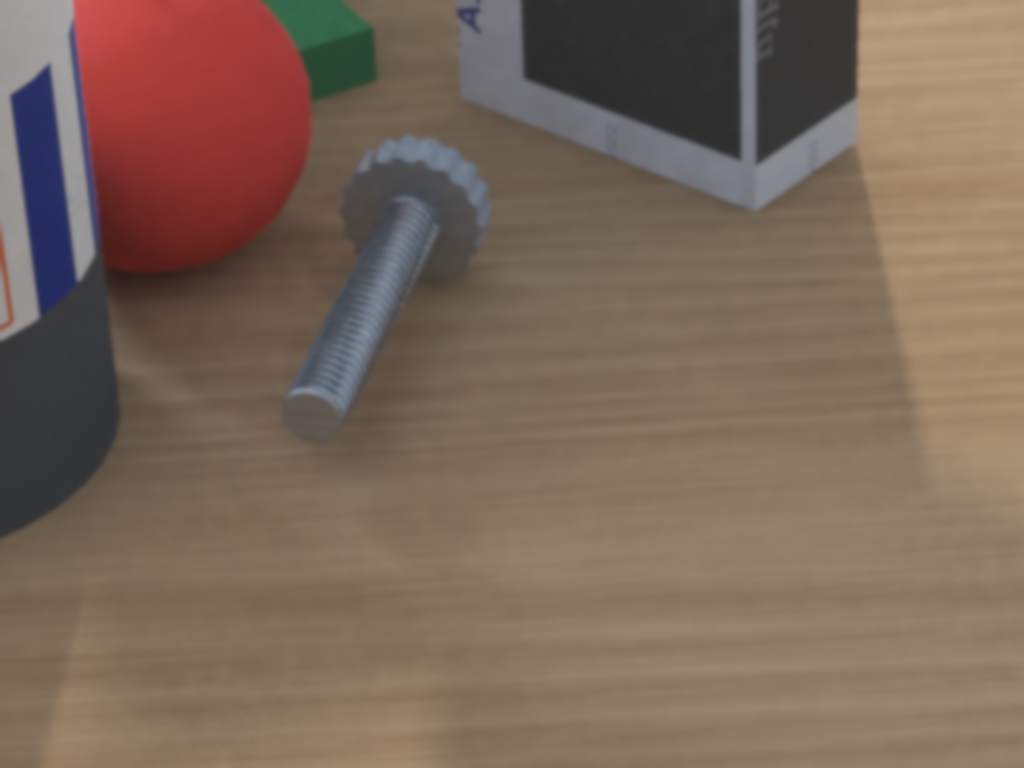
**Could you work out the distance between the bolt at (x=397, y=245) and the spot at pixel (x=228, y=110)?**
0.041 m

**Could you work out the distance between the spot at pixel (x=950, y=163) and the spot at pixel (x=297, y=352)?**
0.146 m

**Could you work out the distance between the spot at pixel (x=647, y=615) and the spot at pixel (x=199, y=138)?**
0.135 m

**Could you work out the distance between the spot at pixel (x=119, y=397) and the spot at pixel (x=710, y=753)?**
0.152 m

**If I'm looking through this camera, how far away is the bolt at (x=397, y=245)?**
0.674 m

**Quick one: how much further out is the spot at pixel (x=199, y=138) than the spot at pixel (x=710, y=753)?**
0.094 m

**How much farther than the spot at pixel (x=647, y=615) is the spot at pixel (x=950, y=163) from the camera?**
0.122 m

